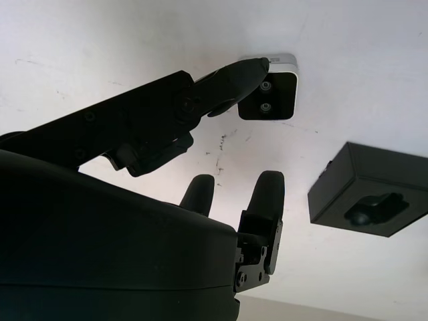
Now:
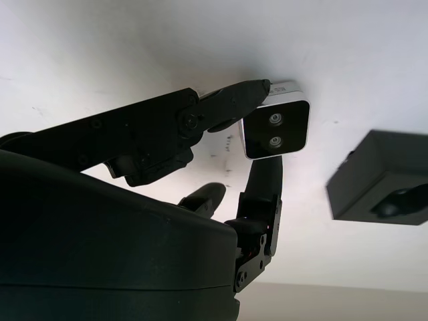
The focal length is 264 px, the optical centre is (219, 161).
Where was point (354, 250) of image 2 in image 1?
[336, 268]
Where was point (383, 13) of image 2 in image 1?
[352, 41]
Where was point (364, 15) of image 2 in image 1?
[338, 41]
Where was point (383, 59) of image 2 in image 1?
[354, 78]
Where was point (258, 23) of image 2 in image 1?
[253, 38]
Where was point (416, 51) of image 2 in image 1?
[380, 75]
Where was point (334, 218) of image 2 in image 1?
[311, 221]
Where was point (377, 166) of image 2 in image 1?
[349, 172]
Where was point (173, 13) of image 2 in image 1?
[186, 23]
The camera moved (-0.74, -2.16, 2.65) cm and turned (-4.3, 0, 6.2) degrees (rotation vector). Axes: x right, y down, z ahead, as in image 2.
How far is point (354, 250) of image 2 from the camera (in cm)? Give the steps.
In image 1: (336, 268)
Lens distortion: small
Corrected for the turn = (336, 268) rotated by (4.3, 0, -6.2) degrees = (343, 233)
Shift in y = 233 − 250 = -17 px
Pixels from centre = 233 − 161 = 72 px
Depth = (focal length × move down − pixels from centre × move ahead) ÷ shift = (264 × (-2.16) − 72 × 2.65) ÷ (-17) = (-570.24 − 190.8) ÷ (-17) = -761.04 ÷ (-17) = 44.8 cm
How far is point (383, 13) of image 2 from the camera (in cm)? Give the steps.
In image 1: (352, 41)
Lens distortion: small
Corrected for the turn = (352, 41) rotated by (4.3, 0, -6.2) degrees = (342, 2)
Shift in x = 342 − 383 = -41 px
Pixels from centre = 342 − 219 = 123 px
Depth = (focal length × move right − pixels from centre × move ahead) ÷ shift = (264 × (-0.74) − 123 × 2.65) ÷ (-41) = (-195.36 − 325.95) ÷ (-41) = -521.31 ÷ (-41) = 12.7 cm
